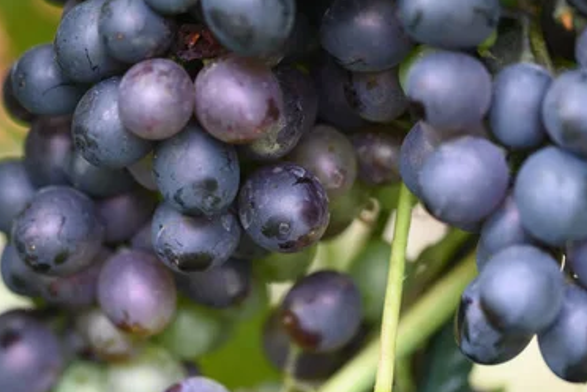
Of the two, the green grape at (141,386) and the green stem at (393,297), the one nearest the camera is the green stem.
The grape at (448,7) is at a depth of 0.297 m.
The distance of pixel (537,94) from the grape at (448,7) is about 0.021 m.
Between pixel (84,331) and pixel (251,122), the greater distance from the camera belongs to pixel (84,331).
